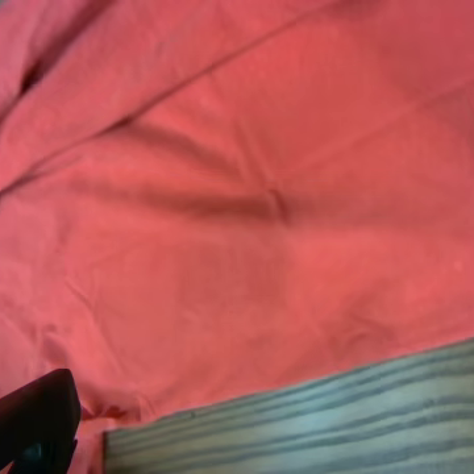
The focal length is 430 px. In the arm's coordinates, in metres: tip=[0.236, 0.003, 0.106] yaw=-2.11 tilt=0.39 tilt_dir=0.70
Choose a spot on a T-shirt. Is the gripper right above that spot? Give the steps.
T-shirt: at (231, 198)
Where the gripper would land: (386, 239)
Offset right in the picture ≈ -0.083 m
Offset up in the picture ≈ 0.012 m
Picture right, in the arm's axes = (cos(yaw), sin(yaw)) = (cos(-2.11), sin(-2.11)) = (-0.513, -0.858)
Picture up, in the arm's axes = (-sin(yaw), cos(yaw)) = (0.858, -0.513)
Move = offset right × picture right + offset up × picture up = -0.083 × (-0.513, -0.858) + 0.012 × (0.858, -0.513) = (0.053, 0.065) m
Target = tip + move = (0.236, 0.003) + (0.053, 0.065) = (0.289, 0.068) m
Length of the move = √(0.053² + 0.065²) = 0.084 m
Lined up (within 0.02 m)? 0.084 ≥ 0.02, so no
